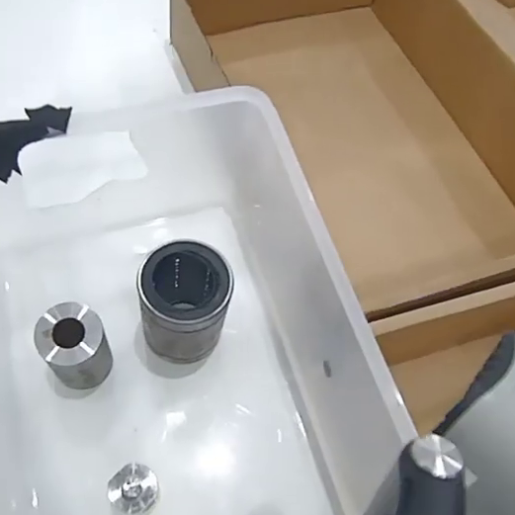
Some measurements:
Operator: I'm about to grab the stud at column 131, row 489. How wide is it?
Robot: 2.6 cm.
